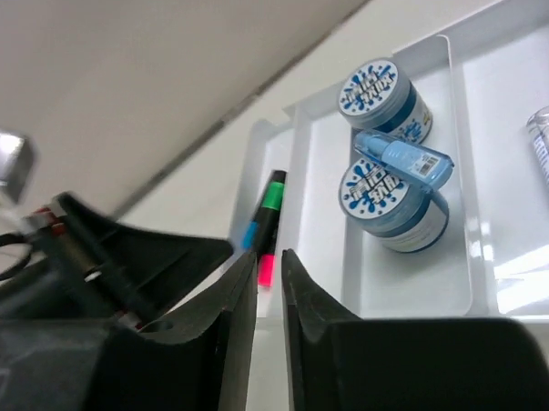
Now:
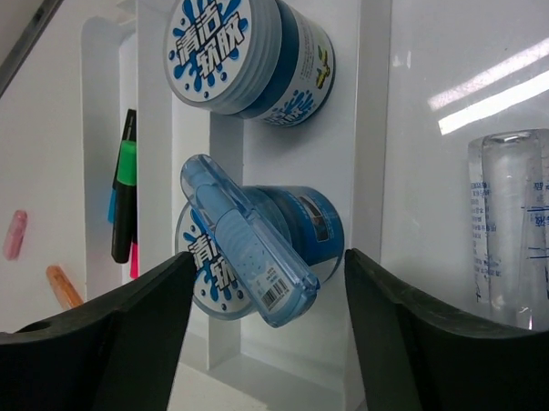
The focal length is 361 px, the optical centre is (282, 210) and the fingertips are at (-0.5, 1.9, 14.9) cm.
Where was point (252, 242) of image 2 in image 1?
[409, 149]
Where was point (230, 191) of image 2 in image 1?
[390, 137]
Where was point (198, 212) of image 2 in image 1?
[367, 153]
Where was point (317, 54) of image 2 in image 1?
[424, 106]
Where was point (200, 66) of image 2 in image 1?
[363, 99]
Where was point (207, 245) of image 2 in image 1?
[365, 183]
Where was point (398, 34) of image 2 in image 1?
[470, 101]
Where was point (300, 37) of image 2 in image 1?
[416, 93]
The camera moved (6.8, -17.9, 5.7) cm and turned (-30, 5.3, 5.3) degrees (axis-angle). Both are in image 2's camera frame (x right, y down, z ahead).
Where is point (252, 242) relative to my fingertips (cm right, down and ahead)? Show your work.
In image 1: (409, 149)
Lens distortion: small
Without the rotation = (409, 149) rotated by (30, -5.3, -5.3) degrees = (384, -97)
Shift in y = -97 - 242 = -339 px
Pixels from centre = -97 - 210 = -307 px
Depth = (focal length × move down - pixels from centre × move ahead) / shift = (361 × (-17.9) - (-307) × 5.7) / (-339) = (-6461.9 - (-1749.9)) / (-339) = -4712 / (-339) = 13.9 cm
Right of the camera = (x - centre x) × depth / focal length = (252 - 282) × 13.9 / 361 = -1.2 cm
Down from the camera = (y - centre y) × depth / focal length = (242 - 210) × 13.9 / 361 = 1.2 cm
From the fingertips = (right, down, depth) - fingertips = (-1.2, 1.2, 13.9) - (-0.5, 1.9, 14.9) = (-0.7, -0.7, -1.0) cm
Is that point where the fingertips would close? maybe
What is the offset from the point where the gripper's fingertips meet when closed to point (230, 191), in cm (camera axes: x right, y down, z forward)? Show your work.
In image 1: (390, 137)
Lens distortion: small
Without the rotation = (390, 137) rotated by (30, -5.3, -5.3) degrees = (362, -115)
Shift in y = -115 - 191 = -306 px
Pixels from centre = -115 - 210 = -325 px
Depth = (focal length × move down - pixels from centre × move ahead) / shift = (361 × (-17.9) - (-325) × 5.7) / (-306) = (-6461.9 - (-1852.5)) / (-306) = -4609.4 / (-306) = 15.1 cm
Right of the camera = (x - centre x) × depth / focal length = (230 - 282) × 15.1 / 361 = -2.2 cm
Down from the camera = (y - centre y) × depth / focal length = (191 - 210) × 15.1 / 361 = -0.8 cm
From the fingertips = (right, down, depth) - fingertips = (-2.2, -0.8, 15.1) - (-0.5, 1.9, 14.9) = (-1.7, -2.7, 0.2) cm
Is that point where the fingertips would close? no
